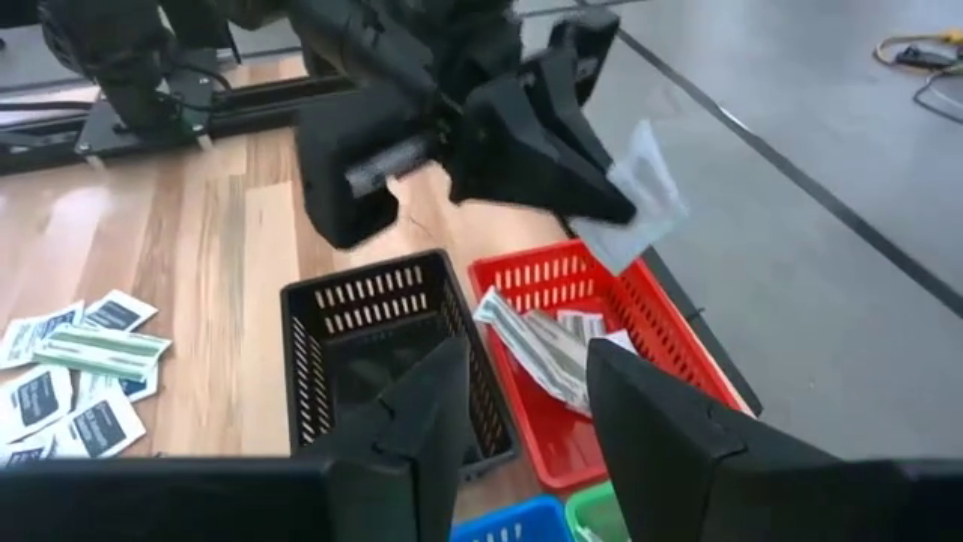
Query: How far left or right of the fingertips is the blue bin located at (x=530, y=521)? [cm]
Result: 1.1 cm right
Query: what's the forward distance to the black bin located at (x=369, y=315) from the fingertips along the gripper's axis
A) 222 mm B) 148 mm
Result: A
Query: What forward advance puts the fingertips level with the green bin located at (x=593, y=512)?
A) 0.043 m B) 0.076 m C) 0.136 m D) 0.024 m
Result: B
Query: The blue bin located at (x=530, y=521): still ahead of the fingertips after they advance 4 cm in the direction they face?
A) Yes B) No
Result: A
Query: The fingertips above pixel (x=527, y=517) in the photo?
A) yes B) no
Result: A
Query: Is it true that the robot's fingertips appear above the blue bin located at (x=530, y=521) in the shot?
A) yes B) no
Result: A
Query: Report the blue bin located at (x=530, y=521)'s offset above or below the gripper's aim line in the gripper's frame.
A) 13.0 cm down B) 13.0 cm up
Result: A
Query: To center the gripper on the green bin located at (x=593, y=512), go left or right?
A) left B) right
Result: B
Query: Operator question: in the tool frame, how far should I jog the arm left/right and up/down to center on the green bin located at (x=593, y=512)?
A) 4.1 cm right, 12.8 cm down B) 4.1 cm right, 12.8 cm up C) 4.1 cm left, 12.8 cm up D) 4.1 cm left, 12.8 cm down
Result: A
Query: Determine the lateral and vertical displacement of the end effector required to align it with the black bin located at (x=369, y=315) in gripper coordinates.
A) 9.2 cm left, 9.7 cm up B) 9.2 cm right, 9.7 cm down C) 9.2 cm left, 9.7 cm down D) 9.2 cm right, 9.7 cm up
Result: C
